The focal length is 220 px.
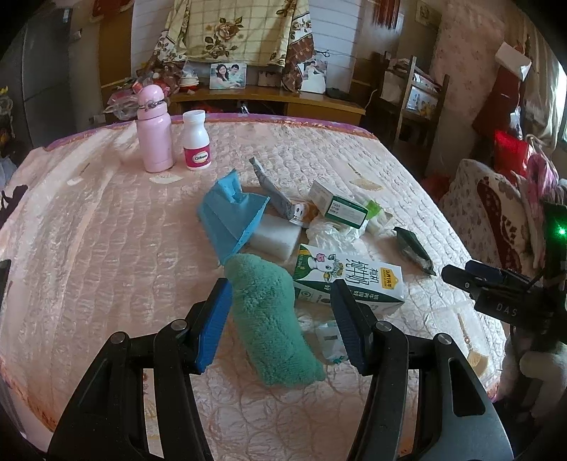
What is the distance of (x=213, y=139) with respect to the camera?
0.477 m

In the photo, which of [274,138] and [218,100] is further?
[218,100]

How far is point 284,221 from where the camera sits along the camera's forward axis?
0.252 metres

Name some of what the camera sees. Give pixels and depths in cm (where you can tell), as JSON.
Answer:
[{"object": "white pill bottle", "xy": [196, 140], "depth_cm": 33.4}, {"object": "milk carton", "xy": [351, 280]}, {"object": "blue flattened box", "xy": [230, 216], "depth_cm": 23.4}, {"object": "pink bottle", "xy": [154, 135], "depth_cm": 30.8}, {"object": "green fluffy cloth", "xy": [269, 319], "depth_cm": 16.0}]

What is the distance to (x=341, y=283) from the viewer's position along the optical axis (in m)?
0.108

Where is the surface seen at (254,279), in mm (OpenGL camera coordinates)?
(-21, -39, -175)

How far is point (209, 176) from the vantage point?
1.183 feet

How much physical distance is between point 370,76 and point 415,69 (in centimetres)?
44.2

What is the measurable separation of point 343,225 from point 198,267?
17.4 cm

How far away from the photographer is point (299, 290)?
201mm

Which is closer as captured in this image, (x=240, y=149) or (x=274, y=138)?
(x=240, y=149)

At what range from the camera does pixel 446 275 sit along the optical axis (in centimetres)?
17.2

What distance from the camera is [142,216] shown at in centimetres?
27.6

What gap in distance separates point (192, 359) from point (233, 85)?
158.8cm

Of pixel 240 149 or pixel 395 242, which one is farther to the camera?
pixel 240 149

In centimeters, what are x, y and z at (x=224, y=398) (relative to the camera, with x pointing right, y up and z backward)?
(-4.8, -14.1, -14.1)

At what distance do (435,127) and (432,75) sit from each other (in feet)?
1.483

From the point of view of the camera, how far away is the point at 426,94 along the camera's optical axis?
101.7 centimetres
